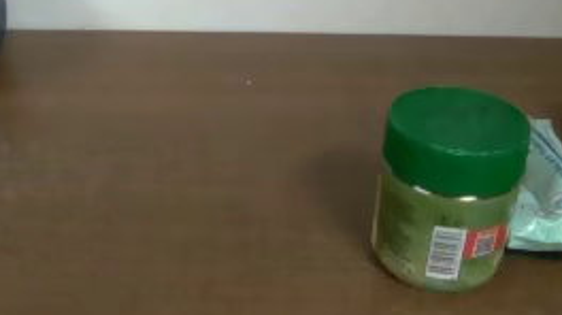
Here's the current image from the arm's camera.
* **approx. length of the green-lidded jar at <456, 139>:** 10.0 centimeters
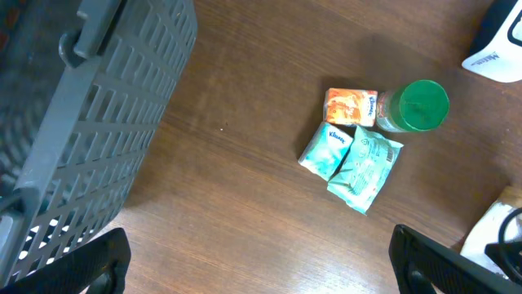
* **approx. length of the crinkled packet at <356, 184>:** 11.4 centimeters
